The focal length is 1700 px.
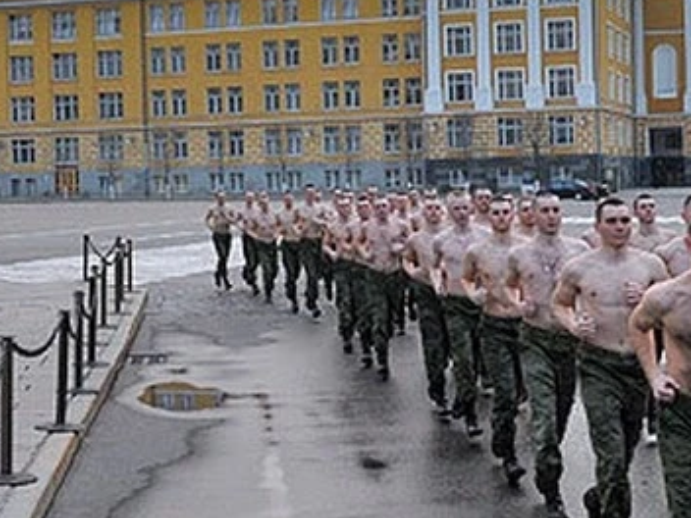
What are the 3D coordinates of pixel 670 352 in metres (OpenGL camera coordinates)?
(1.41, -0.40, -7.42)

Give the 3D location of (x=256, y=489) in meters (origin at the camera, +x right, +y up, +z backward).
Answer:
(-0.58, -1.48, -10.98)

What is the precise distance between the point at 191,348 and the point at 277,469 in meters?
8.51

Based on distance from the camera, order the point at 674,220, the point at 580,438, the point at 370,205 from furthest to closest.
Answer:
1. the point at 674,220
2. the point at 370,205
3. the point at 580,438

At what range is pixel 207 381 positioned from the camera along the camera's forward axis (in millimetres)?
16732

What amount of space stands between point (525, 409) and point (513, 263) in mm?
3622

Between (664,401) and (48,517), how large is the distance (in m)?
4.38

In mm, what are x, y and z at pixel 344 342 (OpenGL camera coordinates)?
(-12, -973, -19891)

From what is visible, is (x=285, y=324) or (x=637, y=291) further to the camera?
(x=285, y=324)

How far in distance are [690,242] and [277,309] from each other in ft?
59.3

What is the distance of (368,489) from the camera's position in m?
10.9

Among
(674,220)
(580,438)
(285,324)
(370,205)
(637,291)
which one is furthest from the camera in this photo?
(674,220)

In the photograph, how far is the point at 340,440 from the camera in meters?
13.0

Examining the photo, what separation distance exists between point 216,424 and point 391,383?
117 inches

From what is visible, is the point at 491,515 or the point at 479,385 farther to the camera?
the point at 479,385

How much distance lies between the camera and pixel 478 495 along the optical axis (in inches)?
419

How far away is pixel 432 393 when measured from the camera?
573 inches

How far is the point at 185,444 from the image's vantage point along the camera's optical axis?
507 inches

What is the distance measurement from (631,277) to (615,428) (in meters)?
1.05

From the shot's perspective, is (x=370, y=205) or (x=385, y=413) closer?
(x=385, y=413)

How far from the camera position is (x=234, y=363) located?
60.1 ft

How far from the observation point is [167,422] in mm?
13974

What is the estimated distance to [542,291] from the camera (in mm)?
10585
